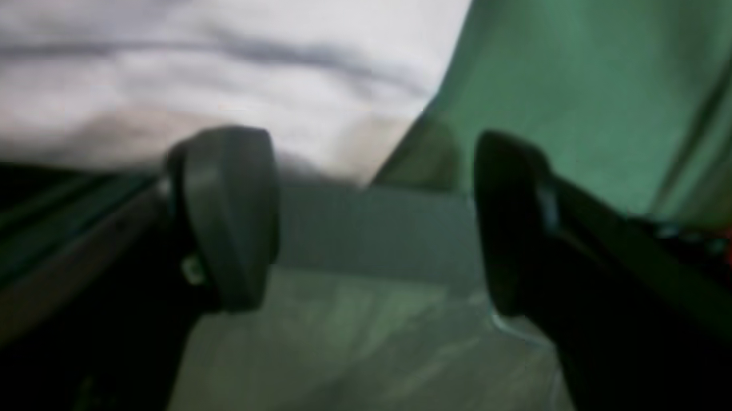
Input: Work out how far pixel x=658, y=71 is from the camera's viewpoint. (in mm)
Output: 112
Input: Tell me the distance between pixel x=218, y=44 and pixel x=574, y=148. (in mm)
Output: 98
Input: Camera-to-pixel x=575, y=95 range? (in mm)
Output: 115
